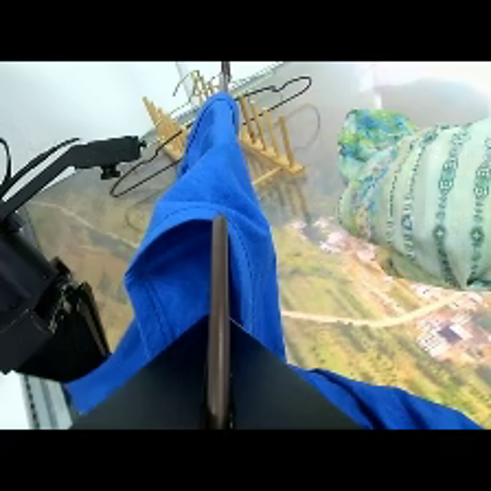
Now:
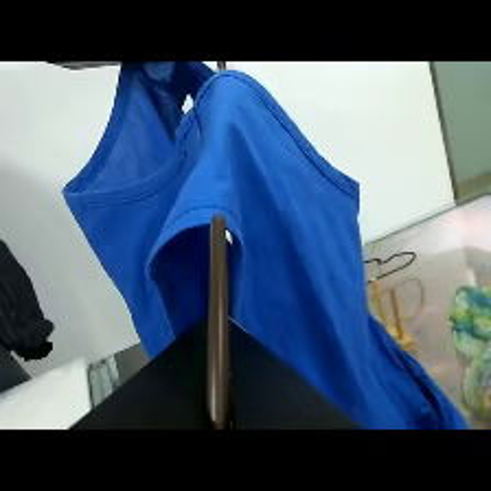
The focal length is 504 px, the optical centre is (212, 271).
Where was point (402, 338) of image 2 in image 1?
[292, 166]
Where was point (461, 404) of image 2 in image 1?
[338, 224]
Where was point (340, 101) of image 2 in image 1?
out of view
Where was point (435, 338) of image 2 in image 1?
[323, 164]
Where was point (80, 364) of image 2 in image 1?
out of view
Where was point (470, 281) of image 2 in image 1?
[360, 104]
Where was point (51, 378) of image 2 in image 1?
out of view
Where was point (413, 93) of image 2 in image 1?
out of view
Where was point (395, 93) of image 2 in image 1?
out of view
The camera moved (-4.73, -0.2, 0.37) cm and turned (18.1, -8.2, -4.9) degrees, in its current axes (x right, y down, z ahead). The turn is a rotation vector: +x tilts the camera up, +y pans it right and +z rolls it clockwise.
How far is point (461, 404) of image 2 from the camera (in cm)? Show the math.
In image 1: (338, 224)
Lens distortion: small
Without the rotation = (338, 224) rotated by (-18.1, 8.2, 4.9) degrees = (420, 402)
Parallax in x = 420 - 461 = -41 px
Pixels from centre = 420 - 212 = 208 px
Depth = (focal length × move right - pixels from centre × move ahead) / parallax = (504 × (-4.73) - 208 × 0.37) / (-41) = (-2383.92 - 76.96) / (-41) = -2460.88 / (-41) = 60.0 cm
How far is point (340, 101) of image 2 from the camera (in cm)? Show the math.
In image 1: out of view, so can't triangulate
Depth by eye ≈ 104.0 cm
